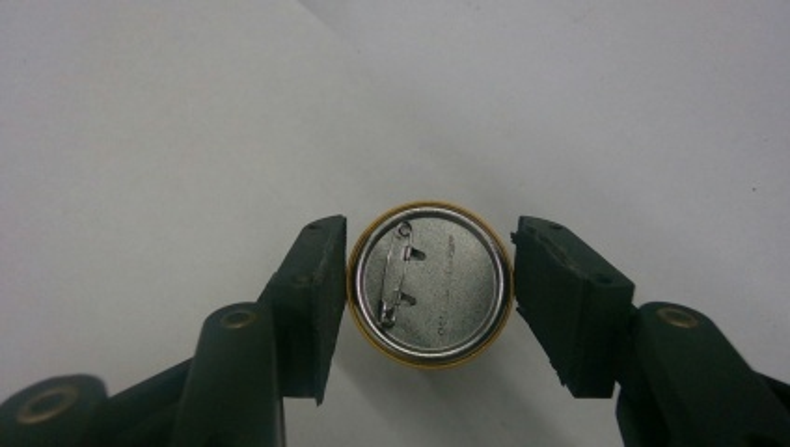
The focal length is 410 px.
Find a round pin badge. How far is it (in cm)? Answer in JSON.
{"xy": [429, 287], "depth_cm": 9.7}
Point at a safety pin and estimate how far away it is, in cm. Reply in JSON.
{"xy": [395, 276], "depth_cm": 9.8}
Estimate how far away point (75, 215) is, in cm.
14.9
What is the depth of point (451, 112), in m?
0.157
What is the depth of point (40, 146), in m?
0.159
